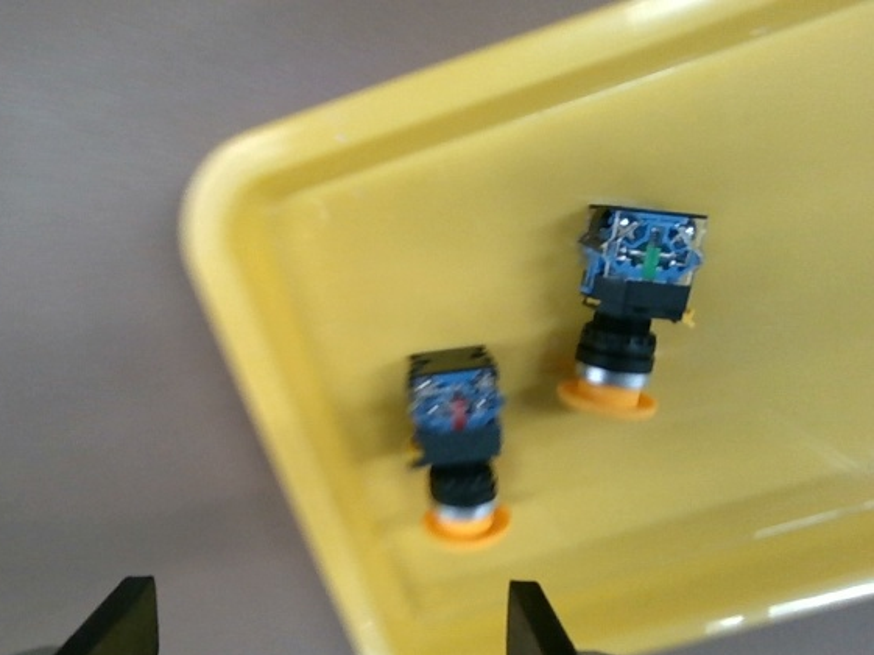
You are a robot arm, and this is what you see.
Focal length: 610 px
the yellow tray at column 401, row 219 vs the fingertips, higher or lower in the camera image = higher
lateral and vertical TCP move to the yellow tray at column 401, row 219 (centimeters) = 2.0 right / 11.3 up
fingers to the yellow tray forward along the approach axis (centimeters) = 9.0
